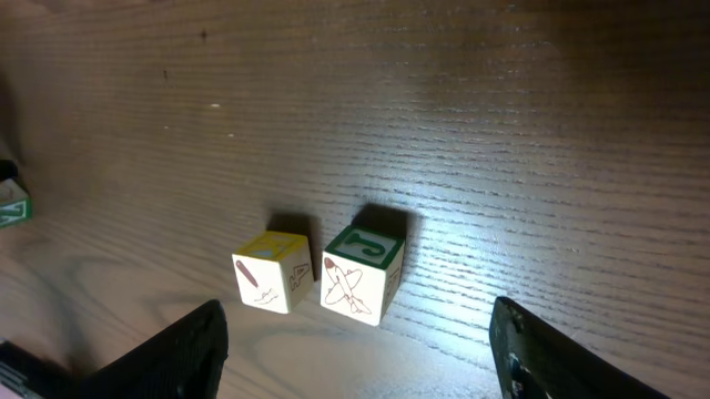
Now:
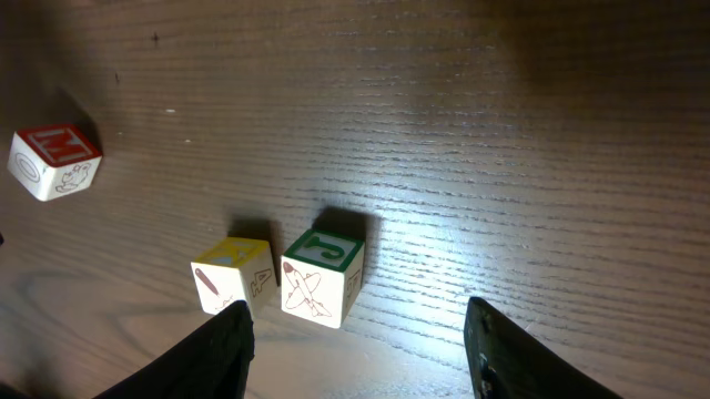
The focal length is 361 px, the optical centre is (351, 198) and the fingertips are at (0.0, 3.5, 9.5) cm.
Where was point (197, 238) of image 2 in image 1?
[235, 231]
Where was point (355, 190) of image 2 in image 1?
[397, 187]
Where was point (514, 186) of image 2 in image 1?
[566, 188]
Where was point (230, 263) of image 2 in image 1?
[270, 256]
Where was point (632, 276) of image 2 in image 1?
[696, 287]
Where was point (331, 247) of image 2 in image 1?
[371, 244]
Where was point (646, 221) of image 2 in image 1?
out of view
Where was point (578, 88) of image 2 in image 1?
[643, 85]
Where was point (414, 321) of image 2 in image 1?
[452, 322]
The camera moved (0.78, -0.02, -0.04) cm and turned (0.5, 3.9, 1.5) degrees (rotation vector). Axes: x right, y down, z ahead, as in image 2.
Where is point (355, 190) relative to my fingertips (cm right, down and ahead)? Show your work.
Match in image 1: (397, 187)
Lens distortion: small
Corrected for the turn = (397, 187) rotated by (-0.5, -3.9, -1.5) degrees = (372, 189)
Disparity in x = 372 - 355 = 17 px
Pixels from centre = 372 - 351 = 21 px
Depth = (focal length × move right - pixels from centre × move ahead) / disparity = (361 × 0.78 - 21 × (-0.04)) / 17 = (281.58 - (-0.84)) / 17 = 282.42 / 17 = 16.6 cm
Right of the camera = (x - centre x) × depth / focal length = (355 - 351) × 16.6 / 361 = 0.2 cm
Down from the camera = (y - centre y) × depth / focal length = (190 - 198) × 16.6 / 361 = -0.4 cm
From the fingertips = (right, down, depth) - fingertips = (0.2, -0.4, 16.6) - (0.0, 3.5, 9.5) = (0.2, -3.9, 7.1) cm
Between the fingers? no
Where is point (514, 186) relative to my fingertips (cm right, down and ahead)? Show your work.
Match in image 1: (566, 188)
Lens distortion: small
Corrected for the turn = (566, 188) rotated by (-0.5, -3.9, -1.5) degrees = (534, 186)
Disparity in x = 534 - 514 = 20 px
Pixels from centre = 534 - 351 = 183 px
Depth = (focal length × move right - pixels from centre × move ahead) / disparity = (361 × 0.78 - 183 × (-0.04)) / 20 = (281.58 - (-7.32)) / 20 = 288.9 / 20 = 14.4 cm
Right of the camera = (x - centre x) × depth / focal length = (514 - 351) × 14.4 / 361 = 6.5 cm
Down from the camera = (y - centre y) × depth / focal length = (186 - 198) × 14.4 / 361 = -0.5 cm
From the fingertips = (right, down, depth) - fingertips = (6.5, -0.5, 14.4) - (0.0, 3.5, 9.5) = (6.5, -4.0, 4.9) cm
Between the fingers? no
